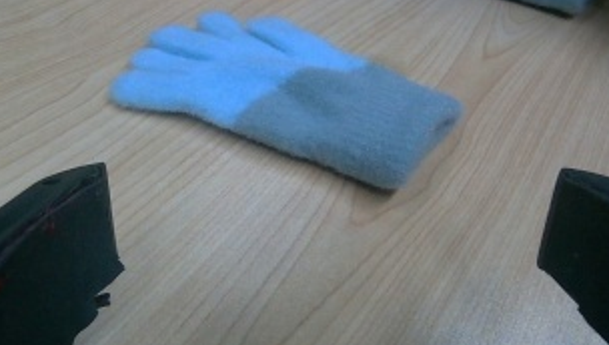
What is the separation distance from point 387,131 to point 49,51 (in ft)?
0.520

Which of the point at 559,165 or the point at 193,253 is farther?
the point at 559,165

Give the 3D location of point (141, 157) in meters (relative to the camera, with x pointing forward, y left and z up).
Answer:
(0.157, 0.060, 0.006)

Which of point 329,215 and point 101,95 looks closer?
point 329,215

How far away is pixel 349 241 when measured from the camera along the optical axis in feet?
0.463

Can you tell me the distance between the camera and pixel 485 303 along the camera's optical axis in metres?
0.131

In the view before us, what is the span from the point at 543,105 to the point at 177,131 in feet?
0.525

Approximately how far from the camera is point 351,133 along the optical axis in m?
0.157

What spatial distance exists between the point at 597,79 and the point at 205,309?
0.697 feet

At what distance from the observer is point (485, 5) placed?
25.8 cm

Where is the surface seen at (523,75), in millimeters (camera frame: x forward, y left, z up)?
(213, -105, 47)

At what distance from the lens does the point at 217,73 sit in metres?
0.179

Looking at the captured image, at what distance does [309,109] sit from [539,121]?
4.04 inches

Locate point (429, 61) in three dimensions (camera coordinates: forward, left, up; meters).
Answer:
(0.214, -0.061, 0.054)

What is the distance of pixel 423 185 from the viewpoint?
16.0 centimetres

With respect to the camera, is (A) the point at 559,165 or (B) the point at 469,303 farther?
(A) the point at 559,165

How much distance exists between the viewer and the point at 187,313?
121 mm

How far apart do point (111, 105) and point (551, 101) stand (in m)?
0.193

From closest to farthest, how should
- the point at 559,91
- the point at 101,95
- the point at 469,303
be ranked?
the point at 469,303, the point at 101,95, the point at 559,91

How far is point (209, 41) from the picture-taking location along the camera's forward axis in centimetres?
19.4

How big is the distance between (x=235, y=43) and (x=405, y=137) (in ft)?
0.299

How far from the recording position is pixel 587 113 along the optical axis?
19.6 cm

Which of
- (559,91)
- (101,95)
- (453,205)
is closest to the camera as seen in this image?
(453,205)
